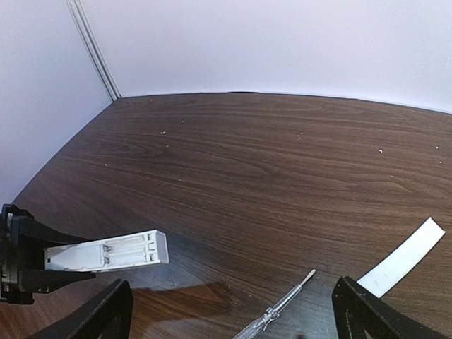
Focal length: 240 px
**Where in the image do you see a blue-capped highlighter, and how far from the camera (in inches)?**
This image doesn't seem to have a blue-capped highlighter in it.

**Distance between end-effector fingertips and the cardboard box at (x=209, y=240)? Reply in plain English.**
This photo doesn't show any cardboard box.

